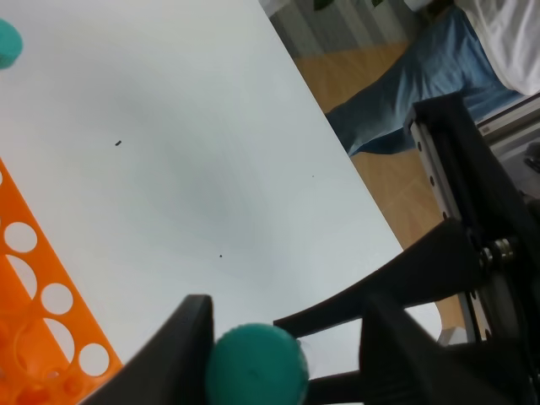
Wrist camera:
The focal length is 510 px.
Question: How far apart are pixel 482,67 and pixel 392,28 in real space, point to point, in cm? Use a full sentence.
Answer: The distance of pixel 482,67 from pixel 392,28 is about 210.1 cm.

Question: Depth to pixel 36,182, please. Answer in cm. Use a full sentence.
Answer: Pixel 36,182 is at a depth of 31.0 cm.

Question: Pixel 521,54 is how far from the camera, in cm? Use a full sentence.
Answer: The distance from the camera to pixel 521,54 is 90.6 cm.

